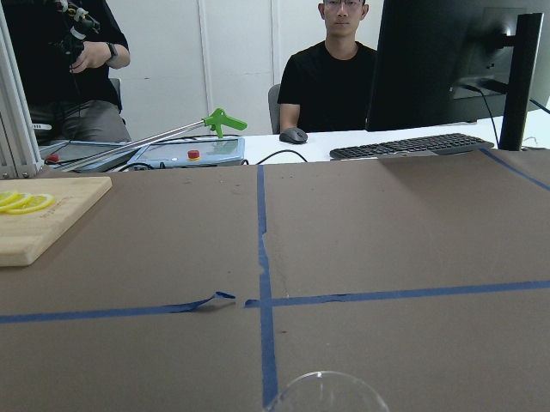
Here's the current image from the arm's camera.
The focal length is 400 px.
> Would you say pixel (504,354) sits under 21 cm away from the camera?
No.
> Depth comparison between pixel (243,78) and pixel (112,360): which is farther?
pixel (243,78)
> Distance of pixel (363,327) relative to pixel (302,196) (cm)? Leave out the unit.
27.5
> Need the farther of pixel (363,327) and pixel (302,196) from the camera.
pixel (302,196)
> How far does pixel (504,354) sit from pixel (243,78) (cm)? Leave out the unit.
239.6
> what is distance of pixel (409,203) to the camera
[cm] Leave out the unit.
52.2
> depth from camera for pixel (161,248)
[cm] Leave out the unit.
43.2
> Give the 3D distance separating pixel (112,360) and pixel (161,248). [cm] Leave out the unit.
16.4
